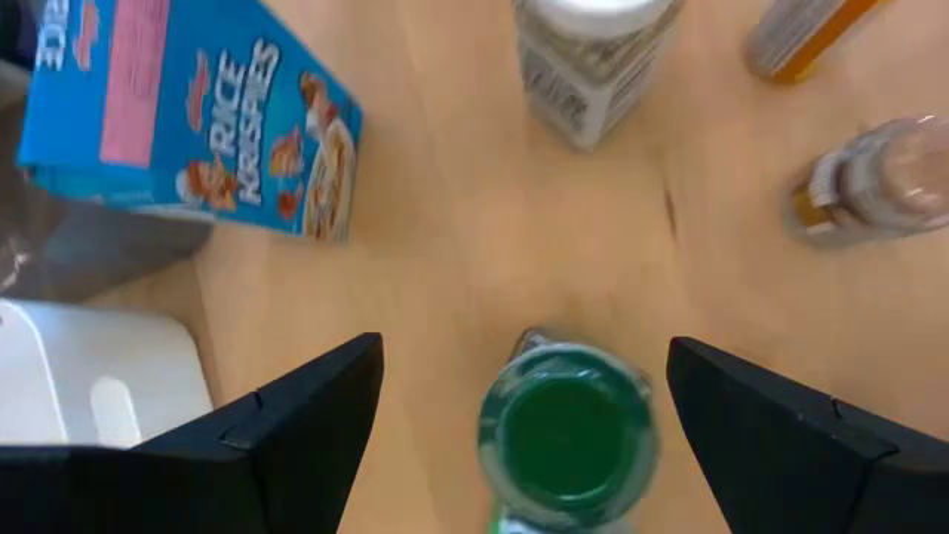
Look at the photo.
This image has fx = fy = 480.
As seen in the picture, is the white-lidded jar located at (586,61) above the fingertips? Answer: yes
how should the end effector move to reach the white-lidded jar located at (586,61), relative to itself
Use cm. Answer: 2.2 cm right / 6.6 cm up / 6.3 cm forward
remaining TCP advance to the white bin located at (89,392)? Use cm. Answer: 5.7 cm
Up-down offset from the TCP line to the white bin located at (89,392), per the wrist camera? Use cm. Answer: 4.9 cm down
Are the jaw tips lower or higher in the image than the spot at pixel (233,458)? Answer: higher
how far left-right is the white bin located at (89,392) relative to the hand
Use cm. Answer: 15.8 cm left
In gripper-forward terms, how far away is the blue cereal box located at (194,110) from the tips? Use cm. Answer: 4.6 cm
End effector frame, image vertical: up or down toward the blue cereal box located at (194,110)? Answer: up
